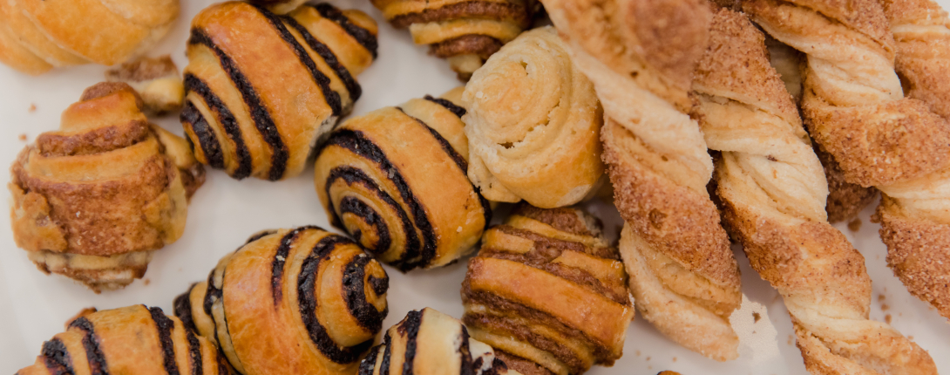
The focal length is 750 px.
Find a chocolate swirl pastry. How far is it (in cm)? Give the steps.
Location: (102, 191)
Endpoints: (54, 271), (139, 100)
Size in the image = √((139 − 54)² + (271 − 100)²) = 191 px
Actual size ≈ 5.2 cm
Depth = focal length × actual size ÷ size in the image = 750 × 5.2 ÷ 191 = 20.4 cm
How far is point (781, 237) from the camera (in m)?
0.199
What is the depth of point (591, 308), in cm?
20.6
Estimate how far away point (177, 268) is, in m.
0.229
